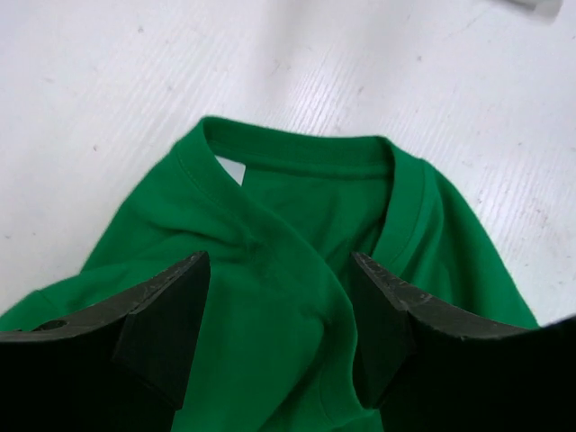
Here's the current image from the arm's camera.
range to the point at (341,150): 22.1 centimetres
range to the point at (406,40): 23.9 centimetres
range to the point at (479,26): 24.2 centimetres
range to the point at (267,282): 18.0 centimetres
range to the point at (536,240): 22.5 centimetres
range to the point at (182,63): 23.2 centimetres
